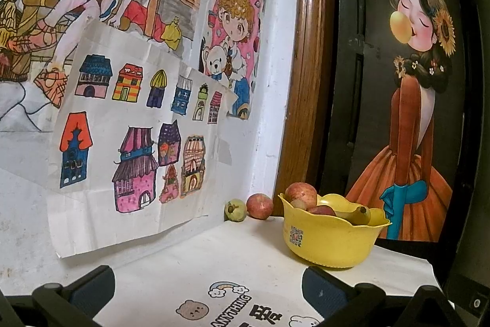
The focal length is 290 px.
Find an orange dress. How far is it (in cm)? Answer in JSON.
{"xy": [398, 164], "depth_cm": 91.1}
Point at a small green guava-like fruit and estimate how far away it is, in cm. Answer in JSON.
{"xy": [235, 210], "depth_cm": 65.3}
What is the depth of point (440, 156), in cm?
91.2
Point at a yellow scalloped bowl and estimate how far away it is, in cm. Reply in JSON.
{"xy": [327, 241], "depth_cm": 42.9}
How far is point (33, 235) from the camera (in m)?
0.26
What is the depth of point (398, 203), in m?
0.95
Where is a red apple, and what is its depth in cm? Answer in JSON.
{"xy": [259, 205], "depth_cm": 69.8}
